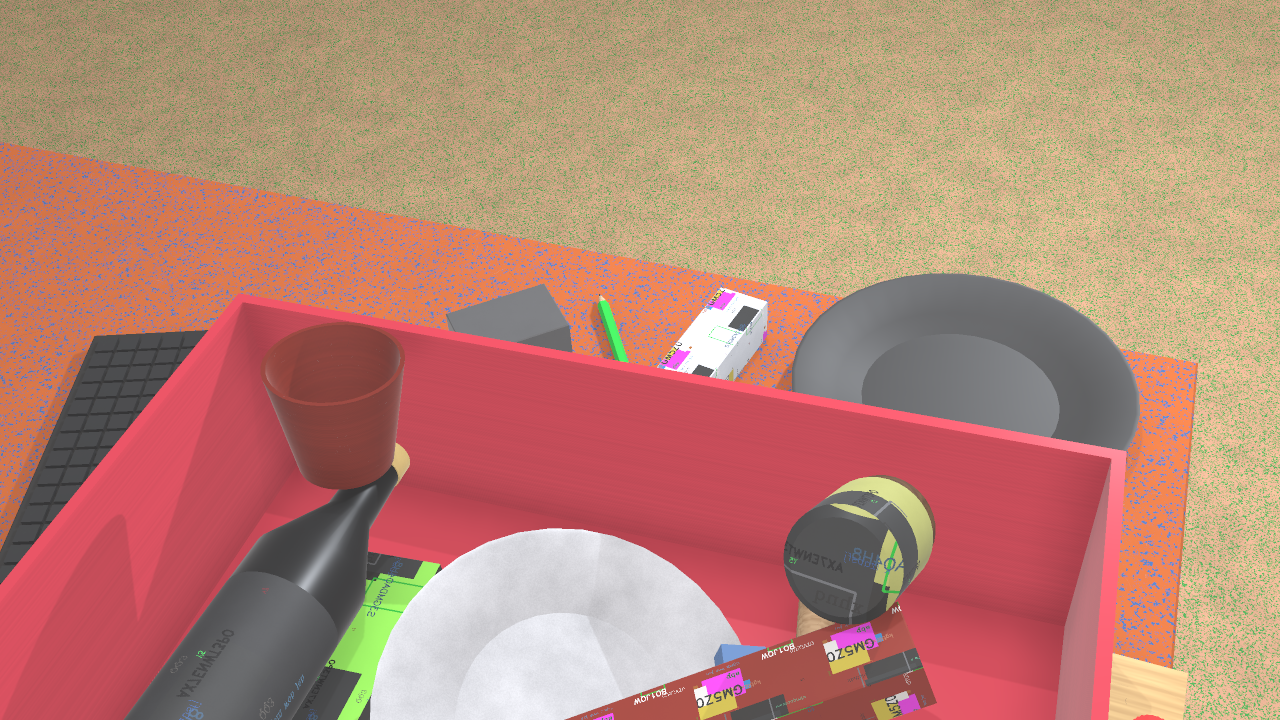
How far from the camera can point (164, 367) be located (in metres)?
1.101

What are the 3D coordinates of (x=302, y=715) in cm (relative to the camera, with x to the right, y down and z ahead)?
(-20.1, 21.1, 77.6)

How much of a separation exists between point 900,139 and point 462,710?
71.60 inches

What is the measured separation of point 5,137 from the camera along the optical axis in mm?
2550

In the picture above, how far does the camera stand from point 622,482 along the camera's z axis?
92.2 cm

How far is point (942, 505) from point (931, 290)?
12.69 inches

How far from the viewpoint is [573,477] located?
935mm

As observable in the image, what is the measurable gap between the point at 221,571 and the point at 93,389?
0.789 feet

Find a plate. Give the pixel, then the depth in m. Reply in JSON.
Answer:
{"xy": [972, 358], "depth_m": 1.072}

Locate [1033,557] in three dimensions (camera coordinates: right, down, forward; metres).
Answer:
(0.254, 0.128, 0.844)

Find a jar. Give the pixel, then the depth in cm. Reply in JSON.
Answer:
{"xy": [859, 549], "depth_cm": 70.0}

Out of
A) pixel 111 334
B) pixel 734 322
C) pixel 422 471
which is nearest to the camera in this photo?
pixel 422 471

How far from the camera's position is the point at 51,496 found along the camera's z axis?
1001 millimetres

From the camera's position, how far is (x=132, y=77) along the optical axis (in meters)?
2.692

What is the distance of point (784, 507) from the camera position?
0.886 metres

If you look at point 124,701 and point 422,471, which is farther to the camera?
point 422,471

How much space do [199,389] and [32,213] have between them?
21.62 inches

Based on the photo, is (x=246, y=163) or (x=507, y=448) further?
(x=246, y=163)

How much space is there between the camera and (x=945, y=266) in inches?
82.79
